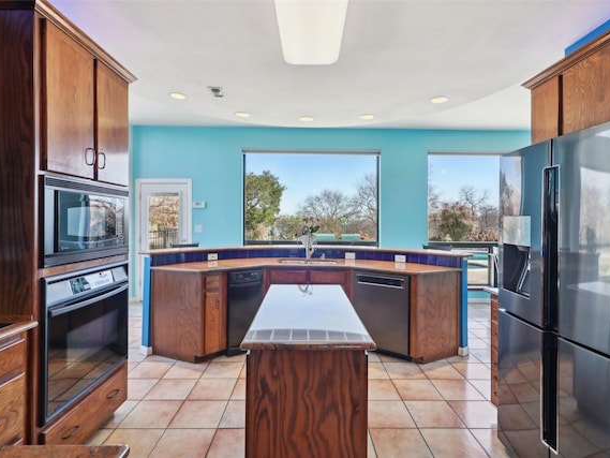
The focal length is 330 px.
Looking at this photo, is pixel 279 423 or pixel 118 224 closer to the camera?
pixel 279 423

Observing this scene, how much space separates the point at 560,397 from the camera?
4.77 ft

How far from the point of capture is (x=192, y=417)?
89.0 inches

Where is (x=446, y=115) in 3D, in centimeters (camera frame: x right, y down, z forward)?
(196, -157, 446)

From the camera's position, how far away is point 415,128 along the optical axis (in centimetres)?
513

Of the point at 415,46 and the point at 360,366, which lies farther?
the point at 415,46

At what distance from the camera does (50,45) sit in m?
1.56

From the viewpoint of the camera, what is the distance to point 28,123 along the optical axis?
147cm

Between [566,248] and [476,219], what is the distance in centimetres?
426

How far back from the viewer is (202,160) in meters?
5.24

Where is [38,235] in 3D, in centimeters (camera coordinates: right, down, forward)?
(-120, 3, 149)

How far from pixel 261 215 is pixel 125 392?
342cm

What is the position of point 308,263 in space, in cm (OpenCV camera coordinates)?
(4, 39, 368)

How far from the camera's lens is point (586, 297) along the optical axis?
132cm

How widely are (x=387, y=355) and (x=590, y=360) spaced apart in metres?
2.14

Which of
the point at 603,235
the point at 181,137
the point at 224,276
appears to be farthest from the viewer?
the point at 181,137

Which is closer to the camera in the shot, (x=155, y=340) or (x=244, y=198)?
(x=155, y=340)

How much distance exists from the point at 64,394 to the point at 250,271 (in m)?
1.87

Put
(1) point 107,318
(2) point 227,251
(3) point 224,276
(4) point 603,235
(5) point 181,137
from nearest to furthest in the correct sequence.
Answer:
(4) point 603,235, (1) point 107,318, (3) point 224,276, (2) point 227,251, (5) point 181,137

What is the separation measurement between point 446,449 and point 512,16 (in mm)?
2581

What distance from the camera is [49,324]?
5.10ft

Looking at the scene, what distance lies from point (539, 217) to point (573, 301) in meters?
0.41

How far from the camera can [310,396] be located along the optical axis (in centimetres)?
127
